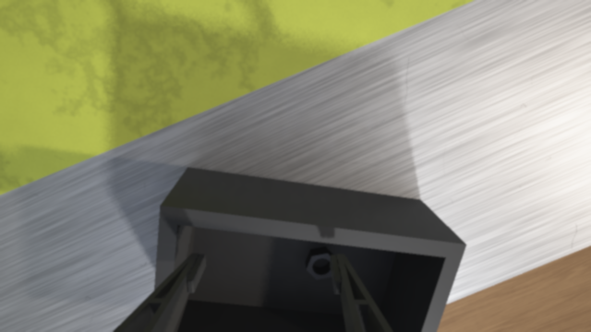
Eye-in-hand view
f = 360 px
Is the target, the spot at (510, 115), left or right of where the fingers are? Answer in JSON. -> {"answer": "right"}
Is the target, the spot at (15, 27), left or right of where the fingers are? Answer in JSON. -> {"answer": "left"}
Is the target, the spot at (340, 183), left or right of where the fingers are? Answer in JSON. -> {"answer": "right"}
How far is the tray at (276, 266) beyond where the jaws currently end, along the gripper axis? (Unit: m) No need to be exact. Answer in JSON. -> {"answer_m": 0.04}
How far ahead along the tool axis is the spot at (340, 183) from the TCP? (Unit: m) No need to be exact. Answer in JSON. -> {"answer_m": 0.05}
